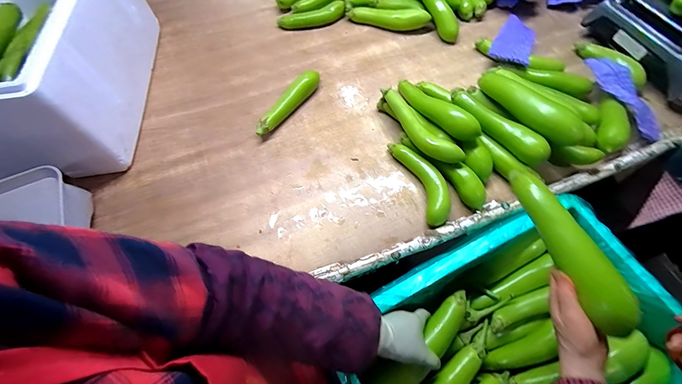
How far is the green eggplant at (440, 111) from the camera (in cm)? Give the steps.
Endpoints: (400, 81), (477, 137)
Actual size ≈ 20.8 cm
Size in the image = √((477 - 400)² + (137 - 81)²) = 95 px
Focal length ≈ 290 px
Depth = focal length × actual size / size in the image = 290 × 20.8 / 95 = 63.5 cm
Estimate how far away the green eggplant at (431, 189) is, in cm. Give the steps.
Endpoints: (400, 143), (443, 224)
Actual size ≈ 18.9 cm
Size in the image = √((443 - 400)² + (224 - 143)²) = 92 px
Depth = focal length × actual size / size in the image = 290 × 18.9 / 92 = 59.6 cm
